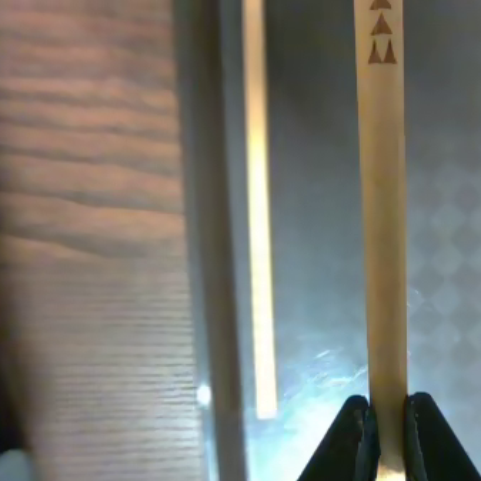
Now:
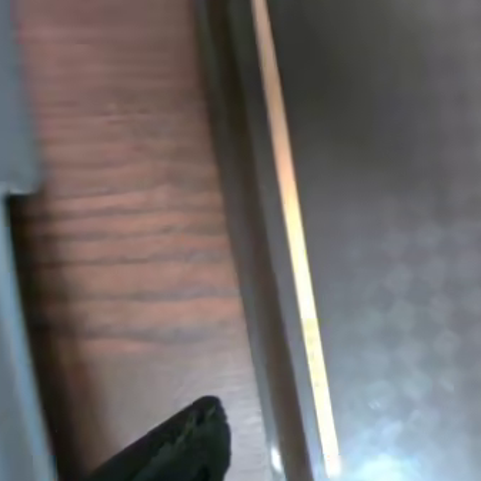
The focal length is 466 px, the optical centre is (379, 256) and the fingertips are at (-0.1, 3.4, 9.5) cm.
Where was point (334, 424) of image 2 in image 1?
[275, 368]
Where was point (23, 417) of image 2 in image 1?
out of view
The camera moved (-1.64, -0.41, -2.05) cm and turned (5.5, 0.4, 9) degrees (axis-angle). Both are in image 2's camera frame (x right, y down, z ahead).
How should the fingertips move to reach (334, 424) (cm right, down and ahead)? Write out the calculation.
In image 1: (275, 368)
Lens distortion: small
Corrected for the turn = (275, 368) rotated by (-5.5, -0.4, -9) degrees = (291, 432)
Parallax in x = 291 − 334 = -43 px
Pixels from centre = 291 − 379 = -88 px
Depth = (focal length × move right − pixels from centre × move ahead) ÷ parallax = (466 × (-1.64) − (-88) × (-2.05)) ÷ (-43) = (-764.24 − 180.4) ÷ (-43) = -944.64 ÷ (-43) = 22.0 cm
Right of the camera = (x − centre x) × depth ÷ focal length = (334 − 379) × 22.0 ÷ 466 = -2.1 cm
Down from the camera = (y − centre y) × depth ÷ focal length = (424 − 256) × 22.0 ÷ 466 = 7.9 cm
Offset = (right, down, depth) − fingertips = (-2.1, 7.9, 22.0) − (-0.1, 3.4, 9.5) = (-2.0, 4.5, 12.5) cm
Would closing now pinch that exact spot? no
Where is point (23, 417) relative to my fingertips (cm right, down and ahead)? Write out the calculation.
In image 1: out of view, so can't triangulate
Depth by eye ≈ 15.7 cm
Right of the camera ≈ -12.2 cm
Down from the camera ≈ 5.5 cm
Offset = (right, down, depth) − fingertips = (-12.2, 5.5, 15.7) − (-0.1, 3.4, 9.5) = (-12.1, 2.1, 6.2) cm
Would closing now pinch that exact spot? no
